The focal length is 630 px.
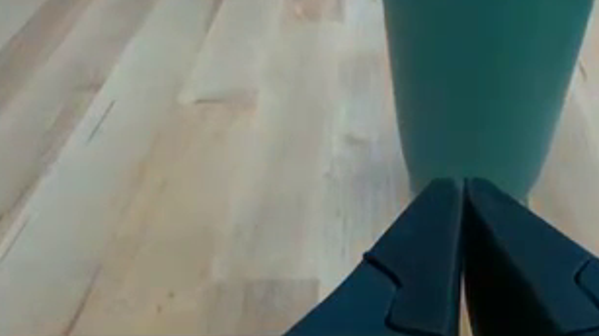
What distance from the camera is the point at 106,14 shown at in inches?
17.74

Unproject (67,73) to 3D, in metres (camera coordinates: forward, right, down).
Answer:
(0.393, -0.132, -0.056)

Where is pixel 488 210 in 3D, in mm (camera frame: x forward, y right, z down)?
(88, 27, 6)

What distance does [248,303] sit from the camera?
0.823 ft

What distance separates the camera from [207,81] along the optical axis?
37.3 cm

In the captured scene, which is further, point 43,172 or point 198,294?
point 43,172

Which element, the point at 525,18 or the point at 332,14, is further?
the point at 332,14

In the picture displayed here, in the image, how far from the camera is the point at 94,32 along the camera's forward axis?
0.431 meters

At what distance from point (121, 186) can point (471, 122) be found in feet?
0.542

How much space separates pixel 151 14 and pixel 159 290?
0.797 ft

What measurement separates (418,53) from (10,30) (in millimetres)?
322

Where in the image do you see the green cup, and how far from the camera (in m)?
(492,49), 0.200 m

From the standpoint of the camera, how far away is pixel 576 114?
31.9cm

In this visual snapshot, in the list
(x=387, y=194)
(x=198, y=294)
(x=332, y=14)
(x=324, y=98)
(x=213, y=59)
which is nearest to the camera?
(x=198, y=294)

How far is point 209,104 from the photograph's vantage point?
1.165 ft

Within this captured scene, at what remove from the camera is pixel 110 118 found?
0.353 m

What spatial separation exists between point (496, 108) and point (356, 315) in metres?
0.172

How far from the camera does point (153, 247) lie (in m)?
0.279
